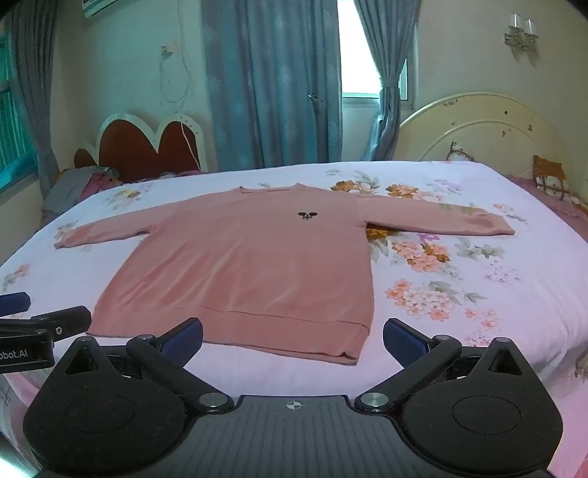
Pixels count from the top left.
the spot at pixel 519,163 distance from viewpoint:
147 centimeters
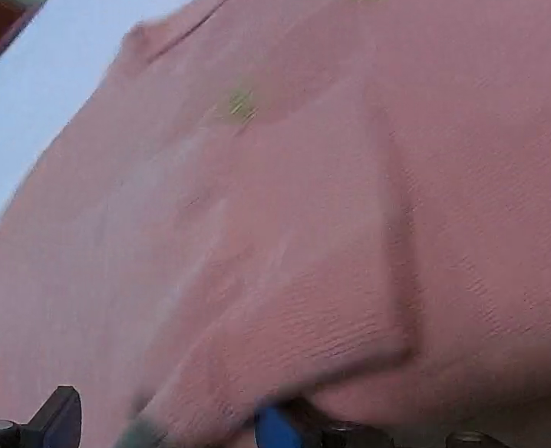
the spot at pixel 488,87 distance from viewpoint:
16 centimeters
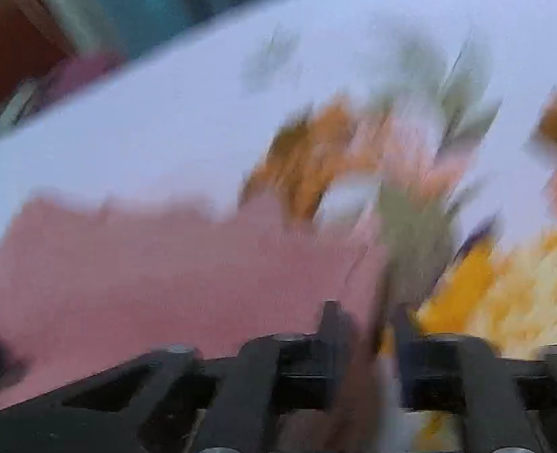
the spot at pixel 106,393 distance from viewpoint:
8 centimeters
